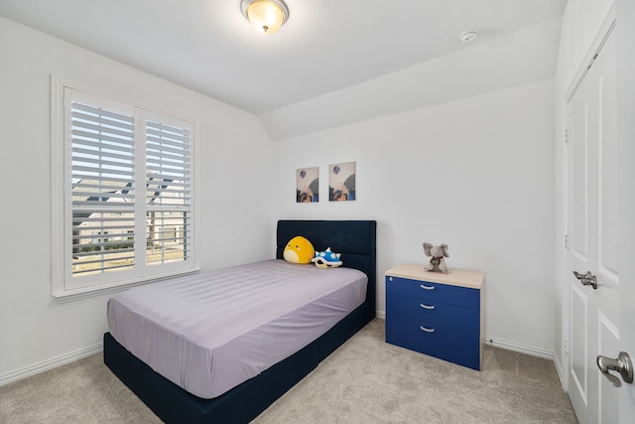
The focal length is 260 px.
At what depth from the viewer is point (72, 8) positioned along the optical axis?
1848 mm

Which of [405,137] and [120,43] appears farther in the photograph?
[405,137]

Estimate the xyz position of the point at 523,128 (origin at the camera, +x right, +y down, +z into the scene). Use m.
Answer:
(1.86, -0.75, 2.36)

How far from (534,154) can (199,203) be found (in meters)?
3.47

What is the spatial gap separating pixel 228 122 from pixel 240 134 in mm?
224

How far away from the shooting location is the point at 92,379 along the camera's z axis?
1.98 m

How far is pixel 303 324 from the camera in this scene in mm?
1947

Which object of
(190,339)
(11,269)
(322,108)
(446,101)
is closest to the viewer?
(190,339)

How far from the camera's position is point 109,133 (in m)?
2.45

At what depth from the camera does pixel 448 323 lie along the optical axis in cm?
222

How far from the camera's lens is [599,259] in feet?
4.06

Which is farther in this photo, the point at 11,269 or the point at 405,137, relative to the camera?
the point at 405,137

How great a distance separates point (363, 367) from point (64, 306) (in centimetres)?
257

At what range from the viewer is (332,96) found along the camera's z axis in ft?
10.2

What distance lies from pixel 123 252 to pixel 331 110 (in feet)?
9.03

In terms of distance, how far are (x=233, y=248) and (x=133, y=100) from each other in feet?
6.53

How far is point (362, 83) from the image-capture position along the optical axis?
286 cm

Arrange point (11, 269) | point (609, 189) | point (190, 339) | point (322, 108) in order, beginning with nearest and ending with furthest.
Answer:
point (609, 189) < point (190, 339) < point (11, 269) < point (322, 108)

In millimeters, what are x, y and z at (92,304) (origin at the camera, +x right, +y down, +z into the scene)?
(-2044, 839, 2379)

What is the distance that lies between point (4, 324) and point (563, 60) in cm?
458

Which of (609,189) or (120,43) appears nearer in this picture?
(609,189)

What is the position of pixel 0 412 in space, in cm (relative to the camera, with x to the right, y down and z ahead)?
(-200, 126, 165)

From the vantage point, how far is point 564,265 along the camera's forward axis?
1.91m
